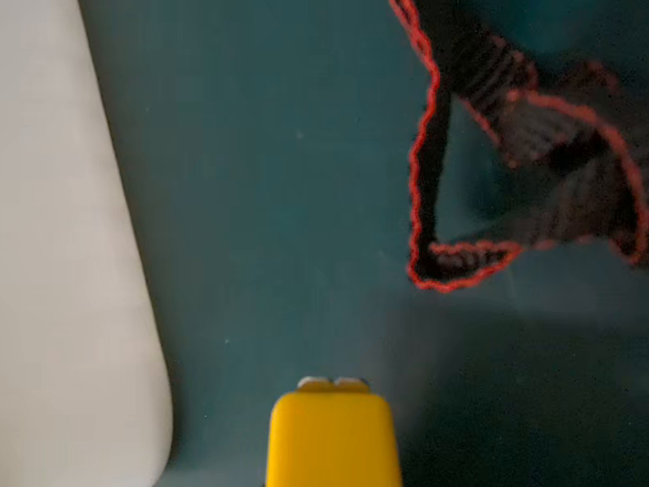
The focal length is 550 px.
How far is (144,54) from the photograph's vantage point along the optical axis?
0.18m

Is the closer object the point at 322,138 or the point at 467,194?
the point at 467,194

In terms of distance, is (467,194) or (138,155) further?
(138,155)

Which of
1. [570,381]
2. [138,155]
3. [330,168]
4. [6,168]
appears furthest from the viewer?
[138,155]

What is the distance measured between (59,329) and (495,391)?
0.375 feet

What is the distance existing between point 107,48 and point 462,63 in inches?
5.80

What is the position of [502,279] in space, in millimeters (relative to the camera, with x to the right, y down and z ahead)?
(30, 6, 93)

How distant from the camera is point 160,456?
17.3 centimetres

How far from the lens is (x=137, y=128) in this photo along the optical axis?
184mm

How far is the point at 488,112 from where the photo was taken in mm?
85

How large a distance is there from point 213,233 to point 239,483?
2.78 inches

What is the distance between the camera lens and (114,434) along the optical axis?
0.510 ft

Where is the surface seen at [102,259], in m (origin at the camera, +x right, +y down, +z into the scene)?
(-0.065, 0.005, 0.161)

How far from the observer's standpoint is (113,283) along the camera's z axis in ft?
0.53

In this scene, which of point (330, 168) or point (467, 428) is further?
point (330, 168)

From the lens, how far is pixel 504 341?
94 mm

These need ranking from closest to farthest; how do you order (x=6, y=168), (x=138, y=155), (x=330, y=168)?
(x=330, y=168) < (x=6, y=168) < (x=138, y=155)

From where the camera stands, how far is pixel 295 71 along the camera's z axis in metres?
0.13

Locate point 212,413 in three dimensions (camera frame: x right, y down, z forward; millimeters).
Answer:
(-35, 50, 167)

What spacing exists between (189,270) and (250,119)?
0.168 ft

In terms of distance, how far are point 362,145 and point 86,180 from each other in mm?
94

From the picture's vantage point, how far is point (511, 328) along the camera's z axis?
0.304ft
